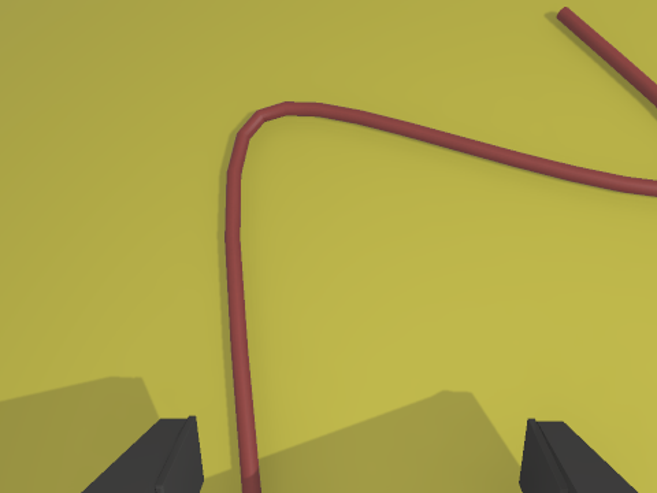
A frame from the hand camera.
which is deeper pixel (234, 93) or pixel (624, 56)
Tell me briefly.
Pixel (234, 93).
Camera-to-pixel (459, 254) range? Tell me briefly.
It's 5.5 inches away.
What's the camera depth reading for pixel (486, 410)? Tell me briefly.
Maybe 4.8 inches.
